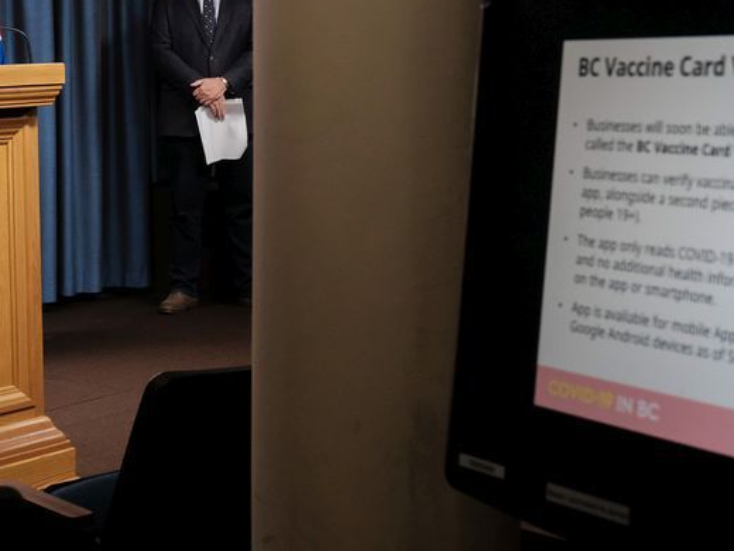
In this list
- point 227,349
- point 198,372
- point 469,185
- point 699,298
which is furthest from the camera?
point 227,349

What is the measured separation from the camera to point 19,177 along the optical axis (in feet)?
13.5

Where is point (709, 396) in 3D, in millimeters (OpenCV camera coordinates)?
(209, 74, 832)

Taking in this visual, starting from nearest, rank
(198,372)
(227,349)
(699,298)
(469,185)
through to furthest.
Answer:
(699,298) < (469,185) < (198,372) < (227,349)

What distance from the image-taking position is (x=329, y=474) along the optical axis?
1170 millimetres

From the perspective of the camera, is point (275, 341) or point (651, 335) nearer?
point (651, 335)

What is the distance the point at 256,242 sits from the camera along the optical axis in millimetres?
1254

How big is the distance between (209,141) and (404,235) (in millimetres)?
5927

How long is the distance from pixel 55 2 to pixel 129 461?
5428mm

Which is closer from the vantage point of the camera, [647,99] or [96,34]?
[647,99]

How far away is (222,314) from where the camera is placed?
279 inches

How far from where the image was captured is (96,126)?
7191mm

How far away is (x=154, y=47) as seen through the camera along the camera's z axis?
708 centimetres

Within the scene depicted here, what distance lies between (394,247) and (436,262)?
4cm

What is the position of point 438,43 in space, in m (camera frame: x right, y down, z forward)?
(0.06, -0.19, 1.14)

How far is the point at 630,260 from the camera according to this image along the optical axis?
869 millimetres

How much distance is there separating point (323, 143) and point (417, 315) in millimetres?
165

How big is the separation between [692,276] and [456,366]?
0.21 m

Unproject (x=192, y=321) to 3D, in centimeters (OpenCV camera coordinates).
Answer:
(-87, 23, 691)

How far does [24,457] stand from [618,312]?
11.3ft

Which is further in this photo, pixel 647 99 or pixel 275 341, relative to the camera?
pixel 275 341

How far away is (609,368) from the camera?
89cm

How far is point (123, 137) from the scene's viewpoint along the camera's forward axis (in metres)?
7.39
